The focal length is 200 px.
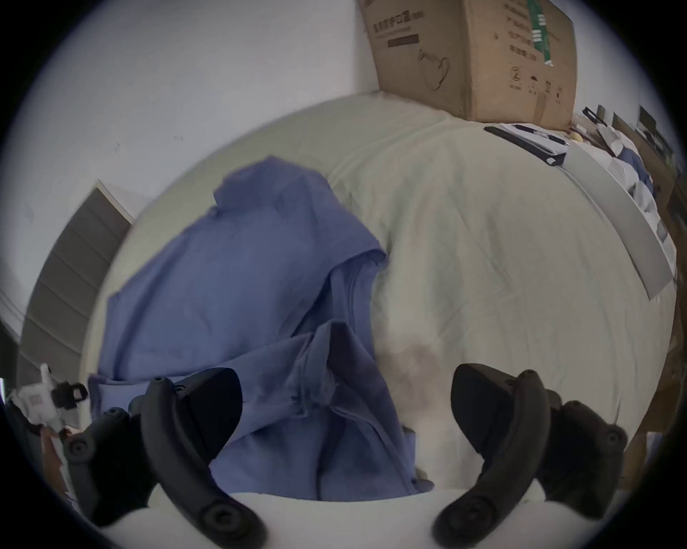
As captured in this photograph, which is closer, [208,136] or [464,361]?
[464,361]

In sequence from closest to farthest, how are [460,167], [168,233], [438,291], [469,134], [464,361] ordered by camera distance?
[464,361] → [438,291] → [460,167] → [469,134] → [168,233]

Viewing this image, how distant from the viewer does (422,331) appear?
0.133m

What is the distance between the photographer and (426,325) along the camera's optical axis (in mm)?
135

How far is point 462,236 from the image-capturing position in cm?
16.4

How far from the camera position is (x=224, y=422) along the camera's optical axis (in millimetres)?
73

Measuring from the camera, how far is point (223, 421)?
0.238ft

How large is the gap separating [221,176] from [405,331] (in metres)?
0.535

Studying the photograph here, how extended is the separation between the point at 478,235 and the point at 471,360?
11.3 centimetres

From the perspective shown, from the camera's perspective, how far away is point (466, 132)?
0.900 feet

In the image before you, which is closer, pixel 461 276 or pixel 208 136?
pixel 461 276

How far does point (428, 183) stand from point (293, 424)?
28.4cm

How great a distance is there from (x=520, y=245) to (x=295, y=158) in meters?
0.369

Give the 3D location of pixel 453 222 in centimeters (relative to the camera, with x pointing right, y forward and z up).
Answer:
(10.6, 17.4, 5.1)

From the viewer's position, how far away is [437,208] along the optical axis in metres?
0.188

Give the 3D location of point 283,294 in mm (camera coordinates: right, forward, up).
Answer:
(-67, 222, -22)

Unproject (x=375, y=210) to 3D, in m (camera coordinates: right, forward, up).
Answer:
(0.034, 0.204, 0.067)

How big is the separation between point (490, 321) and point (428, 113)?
0.484 meters

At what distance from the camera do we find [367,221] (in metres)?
0.198

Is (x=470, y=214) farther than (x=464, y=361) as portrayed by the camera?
Yes

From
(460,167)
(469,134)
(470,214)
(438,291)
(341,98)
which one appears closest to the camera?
(438,291)

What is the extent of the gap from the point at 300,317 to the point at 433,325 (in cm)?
12.5

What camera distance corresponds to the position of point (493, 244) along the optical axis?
152 millimetres
